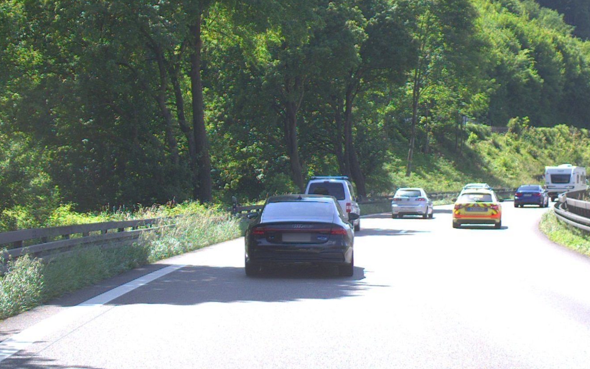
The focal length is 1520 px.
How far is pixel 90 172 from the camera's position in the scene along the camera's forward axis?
2161 inches

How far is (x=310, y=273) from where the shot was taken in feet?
90.5

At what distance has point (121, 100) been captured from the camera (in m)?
55.1

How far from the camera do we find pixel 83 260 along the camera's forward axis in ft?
71.3

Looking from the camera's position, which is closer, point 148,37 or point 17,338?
point 17,338

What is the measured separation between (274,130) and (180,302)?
58873mm

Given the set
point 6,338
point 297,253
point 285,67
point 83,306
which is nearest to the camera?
point 6,338

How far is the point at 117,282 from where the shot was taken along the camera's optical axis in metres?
24.8

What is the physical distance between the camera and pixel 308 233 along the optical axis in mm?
24841

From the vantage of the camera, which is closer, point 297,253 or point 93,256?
point 93,256

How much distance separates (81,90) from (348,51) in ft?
93.3

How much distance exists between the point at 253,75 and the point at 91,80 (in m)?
26.2

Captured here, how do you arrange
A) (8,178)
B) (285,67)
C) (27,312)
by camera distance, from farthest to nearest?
(285,67)
(8,178)
(27,312)

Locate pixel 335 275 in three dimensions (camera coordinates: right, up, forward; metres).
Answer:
(0.71, -1.60, 26.93)

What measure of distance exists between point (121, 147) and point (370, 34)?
27883 mm

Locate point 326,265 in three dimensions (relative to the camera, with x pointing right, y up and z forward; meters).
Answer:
(0.51, -1.31, 24.86)

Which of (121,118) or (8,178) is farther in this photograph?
(121,118)

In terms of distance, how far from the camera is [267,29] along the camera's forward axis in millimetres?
54446

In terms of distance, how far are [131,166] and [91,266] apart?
33.1 metres

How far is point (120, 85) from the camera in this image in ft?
171

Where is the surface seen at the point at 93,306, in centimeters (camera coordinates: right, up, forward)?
(-261, -158, 1968)

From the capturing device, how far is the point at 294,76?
75.5 meters

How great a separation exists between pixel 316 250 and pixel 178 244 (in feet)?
32.5
